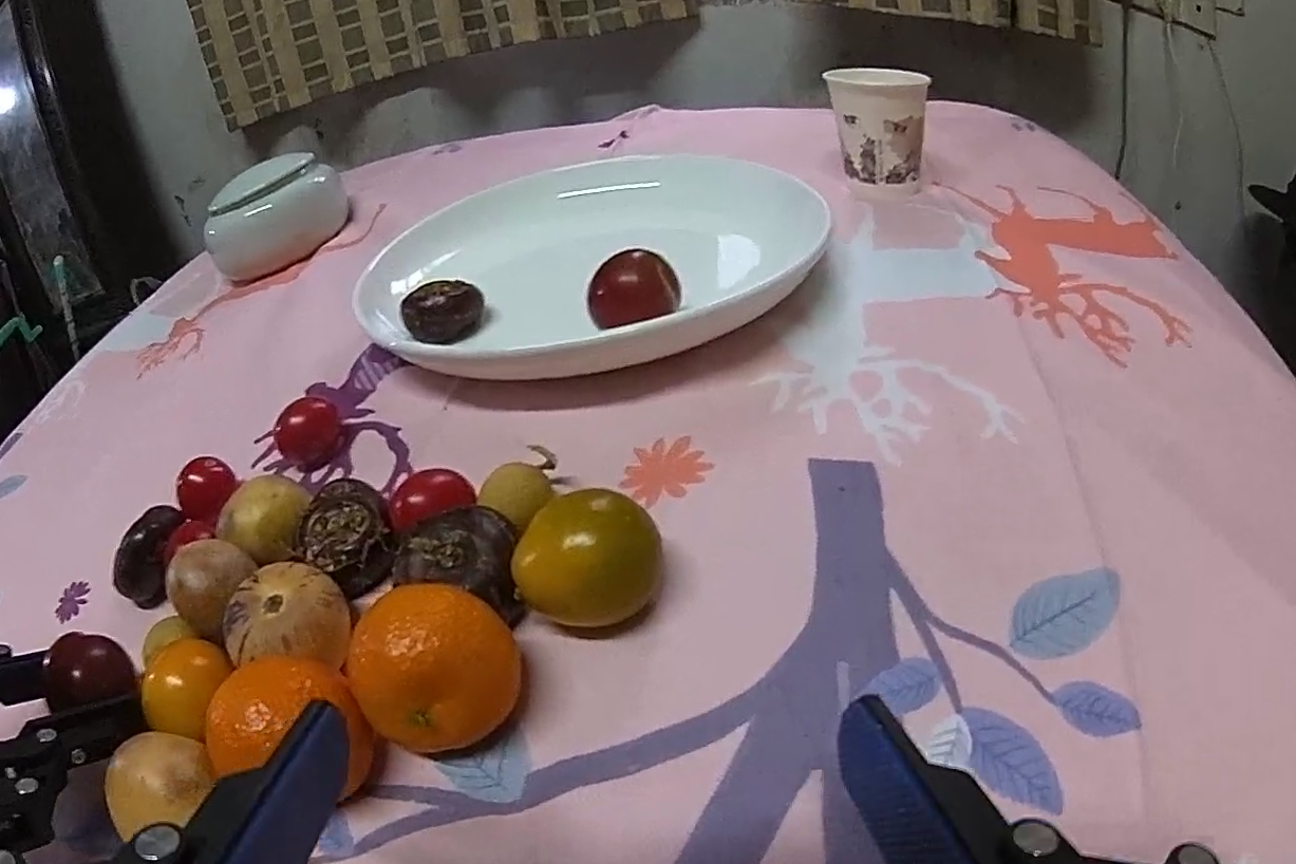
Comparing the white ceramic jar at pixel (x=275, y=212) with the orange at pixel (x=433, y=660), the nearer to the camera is the orange.
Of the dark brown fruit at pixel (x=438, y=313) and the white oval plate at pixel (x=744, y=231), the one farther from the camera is the white oval plate.
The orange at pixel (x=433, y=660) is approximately 4.4 cm in width.
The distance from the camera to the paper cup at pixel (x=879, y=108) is 31.4 cm.
